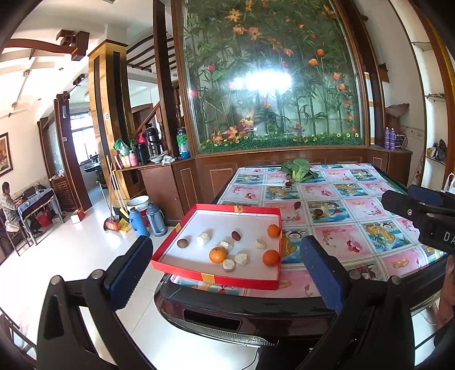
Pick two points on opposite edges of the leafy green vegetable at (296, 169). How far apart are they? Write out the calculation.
True span ≈ 9.7 cm
Opposite edges: (293, 160), (301, 182)
Apparent span = sqrt((301 - 293)^2 + (182 - 160)^2) = 23 px
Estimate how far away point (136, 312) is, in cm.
87.3
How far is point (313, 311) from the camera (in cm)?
19.9
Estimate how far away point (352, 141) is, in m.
1.335
